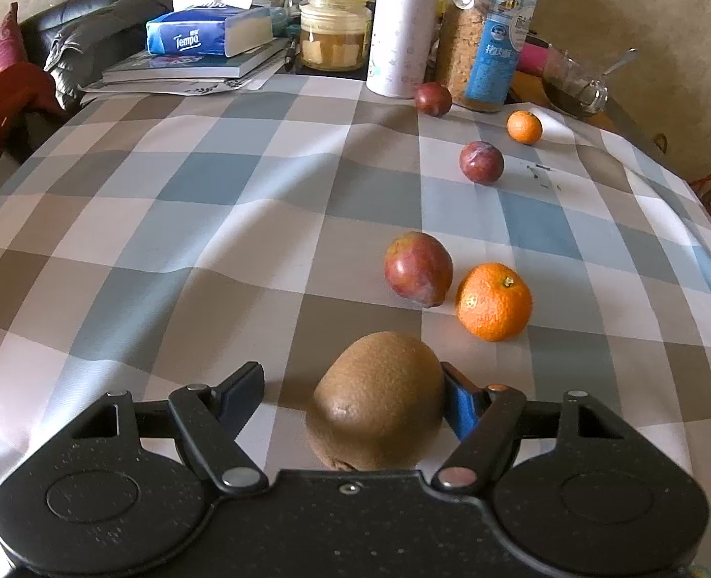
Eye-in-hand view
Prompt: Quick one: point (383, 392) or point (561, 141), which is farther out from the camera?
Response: Point (561, 141)

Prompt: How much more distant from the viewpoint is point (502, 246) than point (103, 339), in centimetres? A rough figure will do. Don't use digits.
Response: Seven centimetres

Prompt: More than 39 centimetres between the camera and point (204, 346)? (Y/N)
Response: N

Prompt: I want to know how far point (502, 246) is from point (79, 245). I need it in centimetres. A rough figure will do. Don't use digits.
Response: Twenty-nine centimetres

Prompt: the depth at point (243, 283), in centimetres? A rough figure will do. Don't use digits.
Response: Nineteen centimetres

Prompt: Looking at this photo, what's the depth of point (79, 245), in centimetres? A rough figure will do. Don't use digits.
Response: Twenty centimetres

